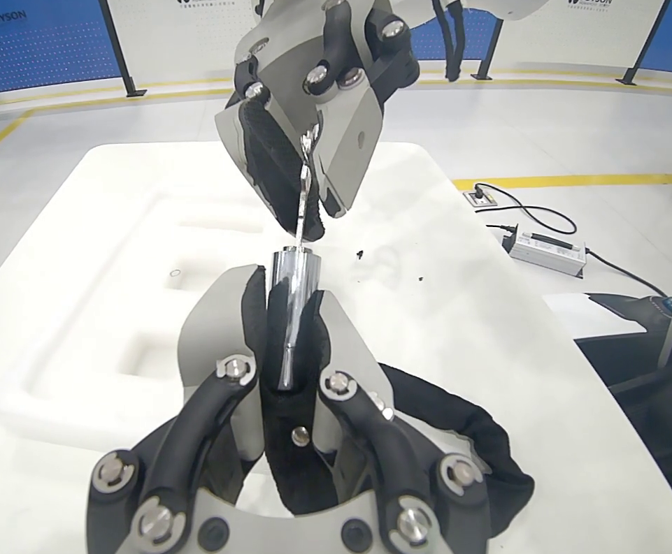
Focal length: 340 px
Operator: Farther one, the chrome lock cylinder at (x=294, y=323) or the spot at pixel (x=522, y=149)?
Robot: the spot at pixel (x=522, y=149)
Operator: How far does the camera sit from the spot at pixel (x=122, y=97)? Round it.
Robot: 2.5 metres
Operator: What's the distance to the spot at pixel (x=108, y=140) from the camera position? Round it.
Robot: 2.0 metres
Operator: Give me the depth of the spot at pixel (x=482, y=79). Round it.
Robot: 3.1 metres
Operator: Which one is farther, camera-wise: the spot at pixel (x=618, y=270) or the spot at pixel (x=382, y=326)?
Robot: the spot at pixel (x=618, y=270)
